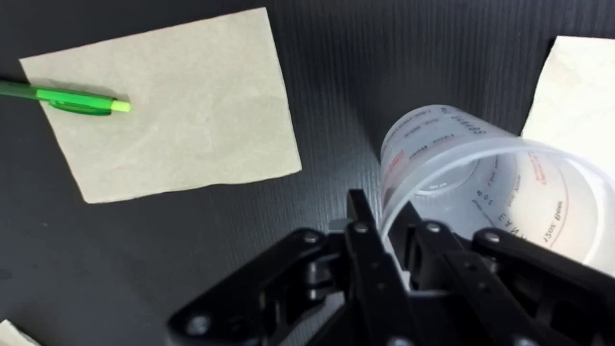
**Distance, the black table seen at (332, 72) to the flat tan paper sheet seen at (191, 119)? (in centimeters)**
They're about 9.7 centimeters apart.

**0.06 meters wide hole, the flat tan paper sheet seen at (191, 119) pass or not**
No

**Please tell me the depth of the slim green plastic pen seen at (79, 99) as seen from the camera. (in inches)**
I'd estimate 8.9 inches.

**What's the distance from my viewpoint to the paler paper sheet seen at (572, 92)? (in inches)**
That's 8.3 inches.

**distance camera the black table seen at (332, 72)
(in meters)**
Estimated at 0.215 meters.

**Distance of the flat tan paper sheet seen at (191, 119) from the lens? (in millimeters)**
Roughly 233 millimeters.

